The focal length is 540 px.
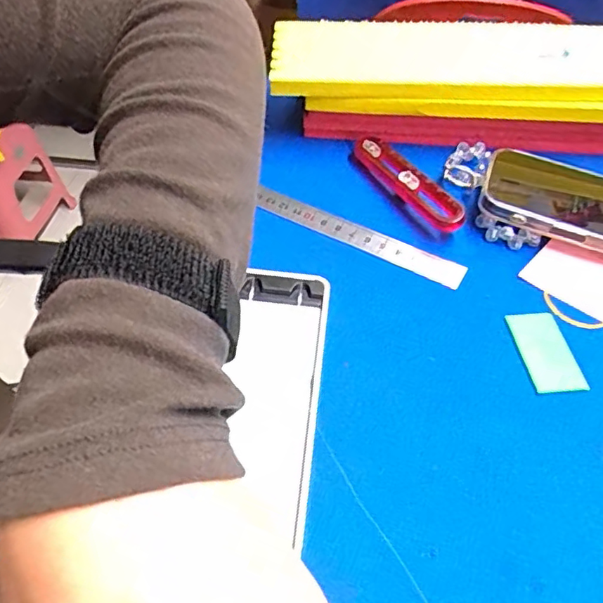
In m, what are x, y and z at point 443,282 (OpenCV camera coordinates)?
(0.082, -0.011, 0.314)

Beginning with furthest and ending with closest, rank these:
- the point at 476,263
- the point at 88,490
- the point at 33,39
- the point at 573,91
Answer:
the point at 573,91
the point at 476,263
the point at 33,39
the point at 88,490

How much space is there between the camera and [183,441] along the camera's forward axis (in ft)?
0.51

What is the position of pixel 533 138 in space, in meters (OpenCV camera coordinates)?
(0.168, -0.117, 0.391)

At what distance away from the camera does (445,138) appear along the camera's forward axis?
397 millimetres

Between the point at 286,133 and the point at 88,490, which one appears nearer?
the point at 88,490

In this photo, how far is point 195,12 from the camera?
23.0cm

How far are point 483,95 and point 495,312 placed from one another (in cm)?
16.2

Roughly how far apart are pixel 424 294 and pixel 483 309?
0.03 m

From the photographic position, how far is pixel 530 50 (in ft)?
1.40

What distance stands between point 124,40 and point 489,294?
0.22m

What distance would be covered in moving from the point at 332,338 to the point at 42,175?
4.466 feet

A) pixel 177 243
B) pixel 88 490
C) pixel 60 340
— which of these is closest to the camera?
pixel 88 490

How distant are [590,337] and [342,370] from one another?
0.13 metres

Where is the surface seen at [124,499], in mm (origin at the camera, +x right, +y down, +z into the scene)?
(-45, 51, 139)

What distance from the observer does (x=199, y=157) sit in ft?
0.66

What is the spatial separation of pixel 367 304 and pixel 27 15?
200 mm

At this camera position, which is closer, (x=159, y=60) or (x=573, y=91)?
(x=159, y=60)

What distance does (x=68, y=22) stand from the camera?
21.3 centimetres

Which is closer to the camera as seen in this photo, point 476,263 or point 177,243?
point 177,243

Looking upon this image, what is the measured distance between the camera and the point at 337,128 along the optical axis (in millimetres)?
399

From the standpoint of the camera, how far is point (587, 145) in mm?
394

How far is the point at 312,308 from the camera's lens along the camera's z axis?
28.8 cm
